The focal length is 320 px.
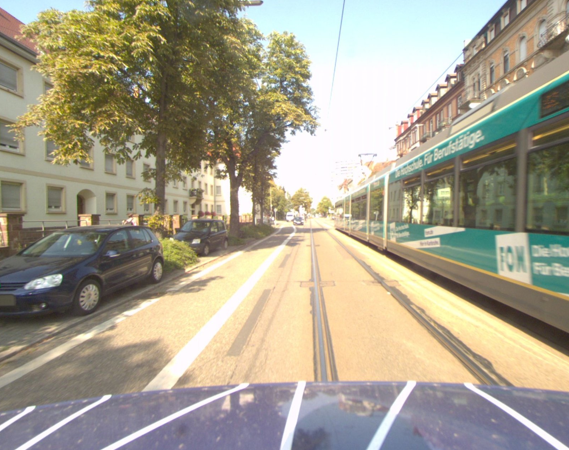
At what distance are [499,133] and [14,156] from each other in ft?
68.8

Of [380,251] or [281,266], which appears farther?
[380,251]

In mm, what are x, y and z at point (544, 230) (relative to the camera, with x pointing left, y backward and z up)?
(-3097, -3673, -69)

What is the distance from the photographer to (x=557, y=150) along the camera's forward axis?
11.2ft

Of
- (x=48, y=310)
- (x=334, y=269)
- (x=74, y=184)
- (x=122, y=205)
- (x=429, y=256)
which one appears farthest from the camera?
(x=122, y=205)

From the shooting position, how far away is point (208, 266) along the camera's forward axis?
11992 mm

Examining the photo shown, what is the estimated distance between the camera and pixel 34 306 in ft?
16.4

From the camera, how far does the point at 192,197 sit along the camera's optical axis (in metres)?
40.6

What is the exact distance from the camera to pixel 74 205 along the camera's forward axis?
69.7ft

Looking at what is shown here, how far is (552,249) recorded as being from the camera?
3.30m

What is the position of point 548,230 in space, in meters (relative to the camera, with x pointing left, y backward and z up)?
(-3.08, -3.60, -0.07)

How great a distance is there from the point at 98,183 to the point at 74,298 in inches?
818

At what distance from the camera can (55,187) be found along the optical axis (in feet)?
64.5

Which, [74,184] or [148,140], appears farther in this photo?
[74,184]

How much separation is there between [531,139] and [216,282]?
7451mm

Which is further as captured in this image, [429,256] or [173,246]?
[173,246]

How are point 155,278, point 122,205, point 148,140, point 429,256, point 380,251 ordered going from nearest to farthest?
point 429,256 < point 155,278 < point 148,140 < point 380,251 < point 122,205

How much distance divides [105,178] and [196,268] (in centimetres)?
1723

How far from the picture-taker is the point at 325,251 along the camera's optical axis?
46.5 ft

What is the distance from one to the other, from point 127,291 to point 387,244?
7.58 metres

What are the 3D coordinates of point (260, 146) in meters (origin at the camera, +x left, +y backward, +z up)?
(1.49, -21.70, 5.22)

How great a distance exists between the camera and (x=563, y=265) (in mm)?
3111

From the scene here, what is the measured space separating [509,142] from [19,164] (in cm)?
2122
